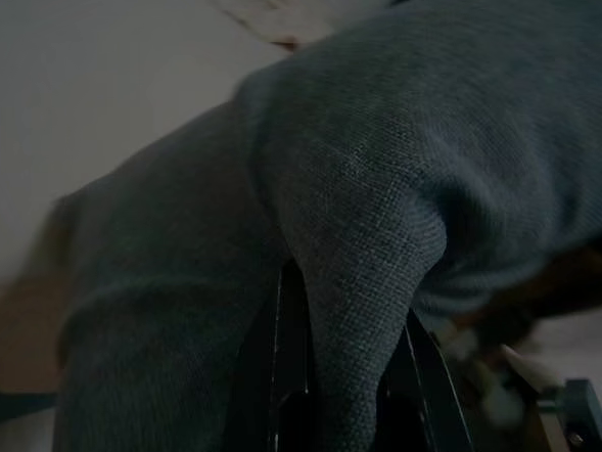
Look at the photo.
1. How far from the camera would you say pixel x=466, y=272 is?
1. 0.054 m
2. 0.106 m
2.
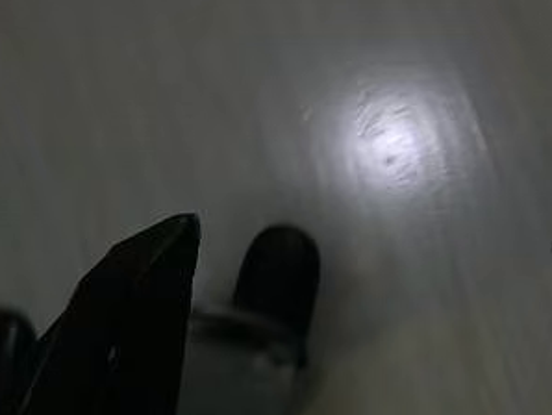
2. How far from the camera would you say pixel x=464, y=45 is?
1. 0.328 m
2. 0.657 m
2.
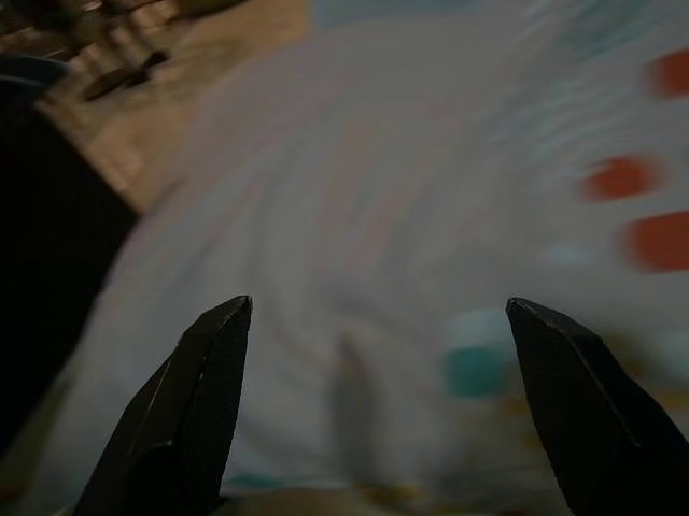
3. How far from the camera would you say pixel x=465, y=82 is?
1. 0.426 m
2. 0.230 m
2.
